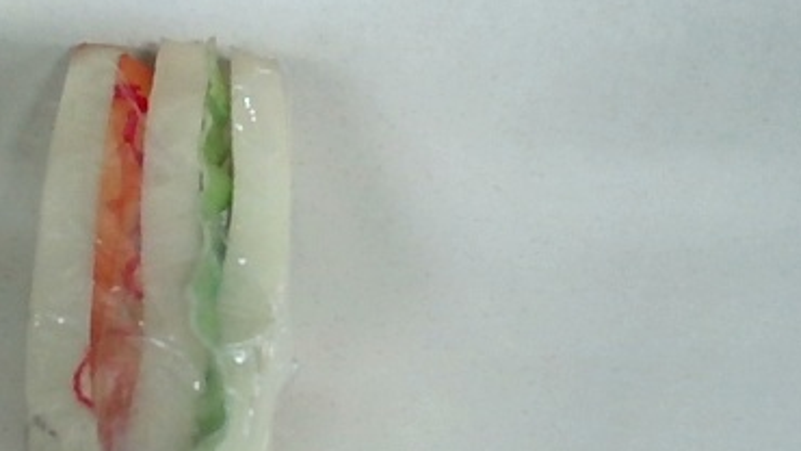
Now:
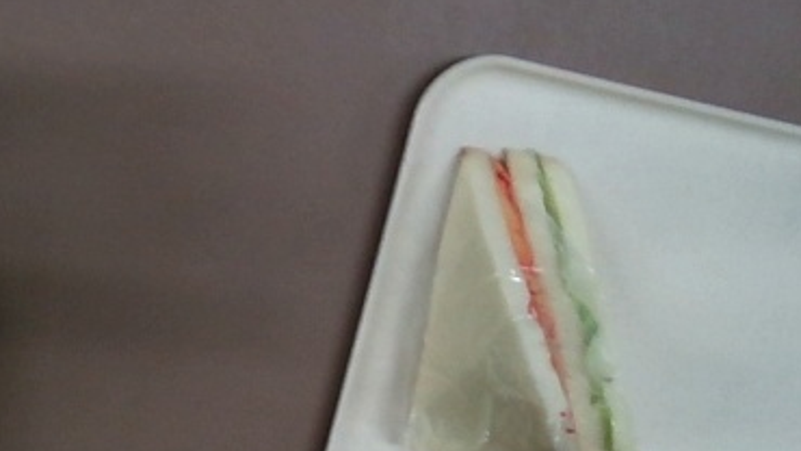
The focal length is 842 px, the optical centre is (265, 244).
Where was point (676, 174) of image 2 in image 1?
[466, 6]
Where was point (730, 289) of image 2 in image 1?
[598, 209]
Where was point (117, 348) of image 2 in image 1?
out of view
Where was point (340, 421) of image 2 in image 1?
out of view
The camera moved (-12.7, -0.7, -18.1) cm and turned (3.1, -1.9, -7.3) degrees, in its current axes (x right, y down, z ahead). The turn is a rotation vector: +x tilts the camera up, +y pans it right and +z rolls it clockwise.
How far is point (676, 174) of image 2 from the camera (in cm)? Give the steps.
Same point in image 1: (466, 6)
Lens distortion: small
Without the rotation = (466, 6) rotated by (-3.1, 1.9, 7.3) degrees = (519, 81)
Shift in x = 519 − 676 = -157 px
Pixels from centre = 519 − 265 = 254 px
Depth = (focal length × move right − pixels from centre × move ahead) / shift = (842 × (-12.7) − 254 × (-18.1)) / (-157) = (-10693.4 − (-4597.4)) / (-157) = -6096 / (-157) = 38.8 cm
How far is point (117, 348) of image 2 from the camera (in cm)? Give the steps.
Same point in image 1: out of view, so can't triangulate
Depth ≈ 40.0 cm
